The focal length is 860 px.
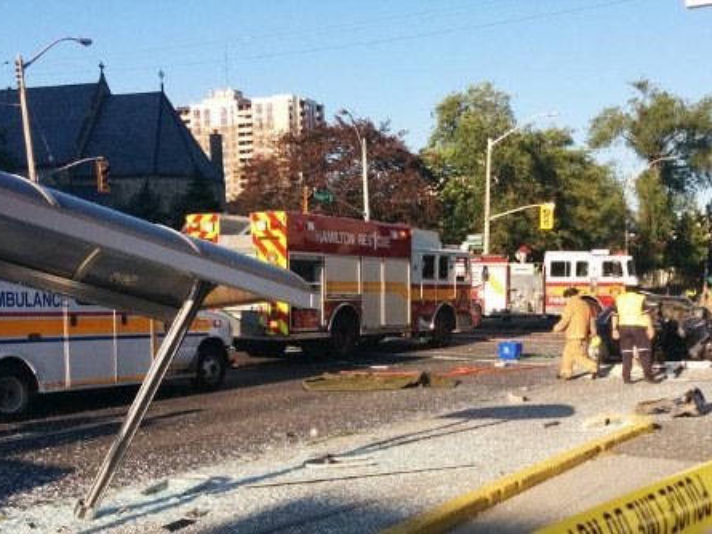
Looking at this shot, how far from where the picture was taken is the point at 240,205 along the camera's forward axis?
54.6 metres

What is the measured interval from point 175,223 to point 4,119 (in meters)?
20.3

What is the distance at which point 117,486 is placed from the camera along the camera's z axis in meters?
7.01

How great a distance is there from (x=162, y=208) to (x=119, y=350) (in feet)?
195

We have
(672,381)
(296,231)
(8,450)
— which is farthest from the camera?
(296,231)

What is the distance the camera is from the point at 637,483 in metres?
6.82

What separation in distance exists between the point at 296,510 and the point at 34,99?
3063 inches

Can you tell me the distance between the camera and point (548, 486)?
6.85m

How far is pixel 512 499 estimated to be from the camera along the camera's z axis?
21.3 feet

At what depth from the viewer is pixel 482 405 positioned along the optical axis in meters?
11.5

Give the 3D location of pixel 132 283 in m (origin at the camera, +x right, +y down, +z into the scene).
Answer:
(-1.37, 0.10, 5.30)

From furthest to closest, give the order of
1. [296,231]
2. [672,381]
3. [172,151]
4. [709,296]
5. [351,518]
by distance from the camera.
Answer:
[172,151]
[709,296]
[296,231]
[672,381]
[351,518]

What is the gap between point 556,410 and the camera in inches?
423

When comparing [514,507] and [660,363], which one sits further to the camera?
[660,363]

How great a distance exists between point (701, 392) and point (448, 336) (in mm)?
11247

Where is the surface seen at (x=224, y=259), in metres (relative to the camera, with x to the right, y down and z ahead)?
(-0.74, -0.04, 4.86)

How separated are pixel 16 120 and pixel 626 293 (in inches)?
2641

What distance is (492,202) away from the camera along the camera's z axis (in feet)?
165

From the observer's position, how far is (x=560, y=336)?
26622 millimetres

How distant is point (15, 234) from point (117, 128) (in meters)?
75.2

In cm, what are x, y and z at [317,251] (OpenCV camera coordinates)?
(-79, -31, 1779)

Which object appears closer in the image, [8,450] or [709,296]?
[8,450]

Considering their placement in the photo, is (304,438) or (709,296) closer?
(304,438)
